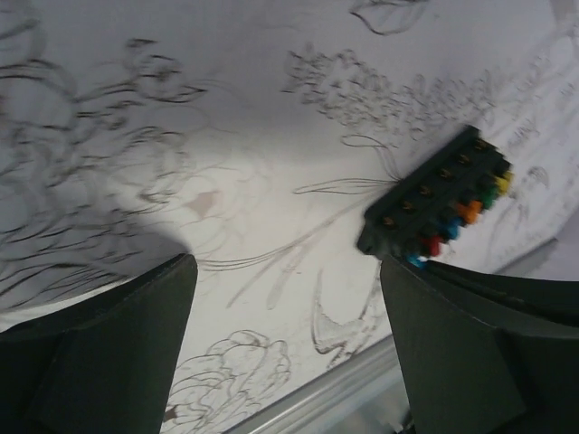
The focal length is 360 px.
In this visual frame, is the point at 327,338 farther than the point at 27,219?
Yes

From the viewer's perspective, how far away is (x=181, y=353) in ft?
0.62

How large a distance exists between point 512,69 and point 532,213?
30.0 cm

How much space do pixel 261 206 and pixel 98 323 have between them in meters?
0.09

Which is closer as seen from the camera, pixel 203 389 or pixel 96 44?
pixel 96 44

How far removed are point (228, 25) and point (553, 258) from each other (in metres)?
0.81

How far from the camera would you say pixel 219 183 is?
0.14 m

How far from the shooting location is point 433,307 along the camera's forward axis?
9.5cm

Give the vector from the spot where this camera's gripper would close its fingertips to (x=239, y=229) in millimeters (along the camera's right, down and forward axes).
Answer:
(-17, -13, 10)

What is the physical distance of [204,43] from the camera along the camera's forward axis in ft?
0.35

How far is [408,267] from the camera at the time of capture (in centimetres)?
12.3

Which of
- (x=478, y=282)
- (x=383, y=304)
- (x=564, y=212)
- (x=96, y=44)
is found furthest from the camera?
(x=564, y=212)

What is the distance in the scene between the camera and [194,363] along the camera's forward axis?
0.20 meters

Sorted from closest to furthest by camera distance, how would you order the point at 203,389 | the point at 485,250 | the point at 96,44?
the point at 96,44 < the point at 203,389 < the point at 485,250

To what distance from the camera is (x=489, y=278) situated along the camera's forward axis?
0.556 ft

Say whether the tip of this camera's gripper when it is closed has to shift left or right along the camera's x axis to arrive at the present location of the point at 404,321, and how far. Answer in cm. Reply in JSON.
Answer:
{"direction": "right", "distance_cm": 4.5}

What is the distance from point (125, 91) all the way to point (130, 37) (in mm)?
15

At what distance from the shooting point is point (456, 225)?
21.1cm

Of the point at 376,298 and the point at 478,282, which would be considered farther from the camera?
the point at 376,298

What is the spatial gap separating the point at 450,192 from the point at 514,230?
0.30 m

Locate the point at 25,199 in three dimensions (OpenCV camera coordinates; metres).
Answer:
(-0.077, -0.006, 0.102)

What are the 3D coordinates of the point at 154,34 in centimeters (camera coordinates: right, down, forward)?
(-3.7, -5.1, 9.7)

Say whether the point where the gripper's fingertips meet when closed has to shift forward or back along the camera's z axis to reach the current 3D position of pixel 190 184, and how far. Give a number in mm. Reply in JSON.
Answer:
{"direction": "back", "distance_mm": 18}

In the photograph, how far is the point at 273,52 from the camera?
12.0cm

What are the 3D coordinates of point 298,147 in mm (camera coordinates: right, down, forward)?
(3, -30, 152)

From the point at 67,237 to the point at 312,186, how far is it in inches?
4.07

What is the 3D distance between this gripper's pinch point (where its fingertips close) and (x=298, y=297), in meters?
0.09
